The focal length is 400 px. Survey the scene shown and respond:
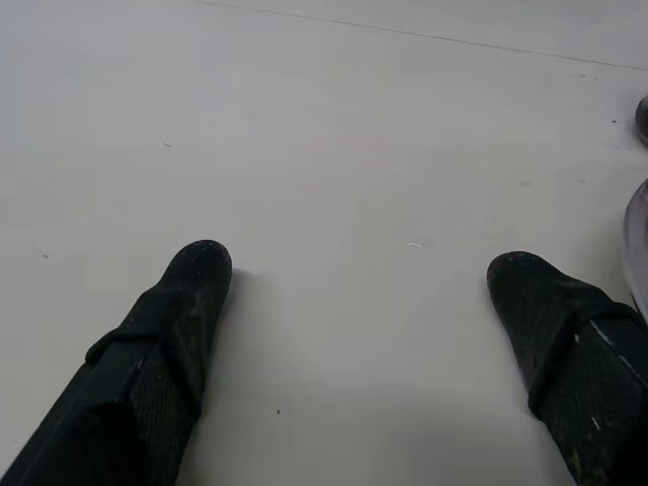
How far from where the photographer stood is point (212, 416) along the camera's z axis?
0.087 metres

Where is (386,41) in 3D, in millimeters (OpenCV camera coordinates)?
(40, -121, 235)

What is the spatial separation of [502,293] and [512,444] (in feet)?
0.110

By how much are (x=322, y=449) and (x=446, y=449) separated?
0.084ft

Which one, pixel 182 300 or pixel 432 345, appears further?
pixel 432 345

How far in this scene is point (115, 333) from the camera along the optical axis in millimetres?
65

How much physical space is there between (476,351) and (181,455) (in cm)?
7.1

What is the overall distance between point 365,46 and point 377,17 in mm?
47

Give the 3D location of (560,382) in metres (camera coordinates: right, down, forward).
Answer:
(0.043, 0.024, 0.071)

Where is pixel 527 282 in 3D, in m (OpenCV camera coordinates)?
(0.044, 0.008, 0.084)

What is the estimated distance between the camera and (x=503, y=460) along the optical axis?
81 millimetres

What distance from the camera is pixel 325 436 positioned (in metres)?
0.085

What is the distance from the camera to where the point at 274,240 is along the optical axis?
12.3cm

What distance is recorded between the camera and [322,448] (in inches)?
3.30

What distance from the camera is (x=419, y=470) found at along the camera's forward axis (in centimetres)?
8.1

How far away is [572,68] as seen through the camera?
0.713ft

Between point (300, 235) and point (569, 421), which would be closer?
point (569, 421)

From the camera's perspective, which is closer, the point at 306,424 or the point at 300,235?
the point at 306,424

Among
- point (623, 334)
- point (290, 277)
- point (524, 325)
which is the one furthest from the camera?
point (290, 277)

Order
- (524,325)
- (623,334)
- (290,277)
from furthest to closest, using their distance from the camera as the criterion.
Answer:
(290,277)
(524,325)
(623,334)

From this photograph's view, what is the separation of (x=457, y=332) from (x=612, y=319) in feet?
0.133

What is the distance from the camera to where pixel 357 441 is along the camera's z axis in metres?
0.084
